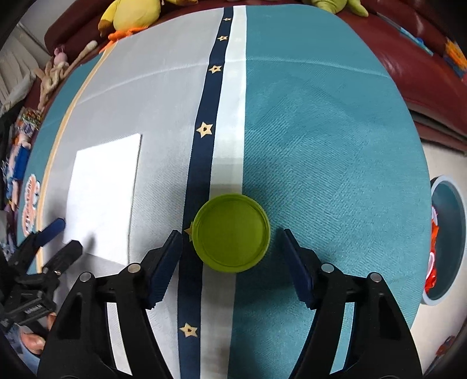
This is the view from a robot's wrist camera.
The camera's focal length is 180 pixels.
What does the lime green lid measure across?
5.7 centimeters
